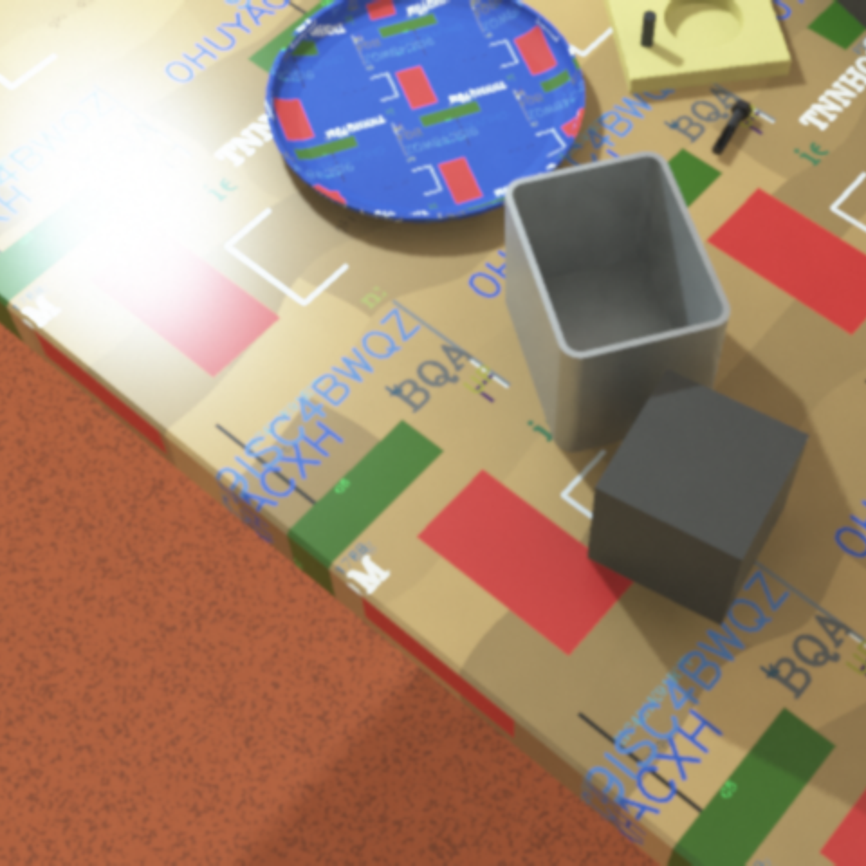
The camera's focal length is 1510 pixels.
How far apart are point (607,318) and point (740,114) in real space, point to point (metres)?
Roughly 0.12 m.
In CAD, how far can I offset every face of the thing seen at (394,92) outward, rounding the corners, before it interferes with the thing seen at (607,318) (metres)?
Roughly 0.03 m.
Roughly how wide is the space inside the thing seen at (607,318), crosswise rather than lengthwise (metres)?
Roughly 0.06 m.
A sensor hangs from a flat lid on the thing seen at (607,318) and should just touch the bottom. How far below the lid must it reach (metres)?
Roughly 0.06 m.
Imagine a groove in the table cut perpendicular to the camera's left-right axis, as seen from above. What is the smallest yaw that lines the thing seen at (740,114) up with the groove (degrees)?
Roughly 33°.
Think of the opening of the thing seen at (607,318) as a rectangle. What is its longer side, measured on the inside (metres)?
Roughly 0.08 m.
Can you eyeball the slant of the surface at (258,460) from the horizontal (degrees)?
Roughly 0°.
